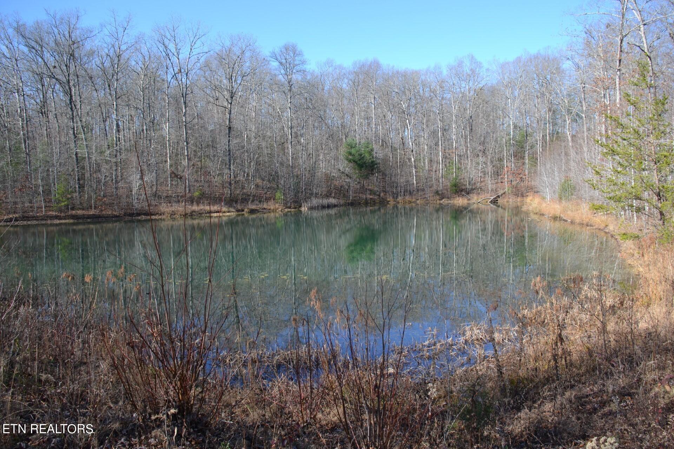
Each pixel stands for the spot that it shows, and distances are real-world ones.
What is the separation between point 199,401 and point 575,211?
23927mm

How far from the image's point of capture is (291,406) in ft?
12.0

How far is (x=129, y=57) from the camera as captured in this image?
34.2 m

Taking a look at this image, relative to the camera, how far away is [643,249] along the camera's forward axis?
9.18m

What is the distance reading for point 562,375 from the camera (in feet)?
14.0

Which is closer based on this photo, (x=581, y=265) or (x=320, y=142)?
(x=581, y=265)

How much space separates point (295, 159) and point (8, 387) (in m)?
36.7

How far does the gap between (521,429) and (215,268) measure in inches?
409

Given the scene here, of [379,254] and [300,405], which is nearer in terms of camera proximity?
[300,405]

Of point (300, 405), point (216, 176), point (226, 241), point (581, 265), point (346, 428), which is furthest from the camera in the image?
point (216, 176)

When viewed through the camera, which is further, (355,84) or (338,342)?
(355,84)

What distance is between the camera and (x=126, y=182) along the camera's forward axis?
30.1 metres

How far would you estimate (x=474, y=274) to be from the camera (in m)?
11.1

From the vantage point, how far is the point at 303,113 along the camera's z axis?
41.6 m

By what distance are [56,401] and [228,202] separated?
2911 cm

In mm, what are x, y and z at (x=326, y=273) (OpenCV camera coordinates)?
(-312, 1415, 11523)

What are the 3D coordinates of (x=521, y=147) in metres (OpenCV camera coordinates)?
(21.40, -8.91, 46.03)

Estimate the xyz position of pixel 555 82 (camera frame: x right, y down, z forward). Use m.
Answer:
(21.69, -14.08, 39.38)

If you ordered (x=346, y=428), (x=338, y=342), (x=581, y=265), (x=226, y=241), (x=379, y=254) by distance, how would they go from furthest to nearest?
(x=226, y=241), (x=379, y=254), (x=581, y=265), (x=338, y=342), (x=346, y=428)

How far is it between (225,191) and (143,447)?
102ft

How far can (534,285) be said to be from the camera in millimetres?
8477

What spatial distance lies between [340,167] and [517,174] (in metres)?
19.3

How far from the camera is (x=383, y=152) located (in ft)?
155
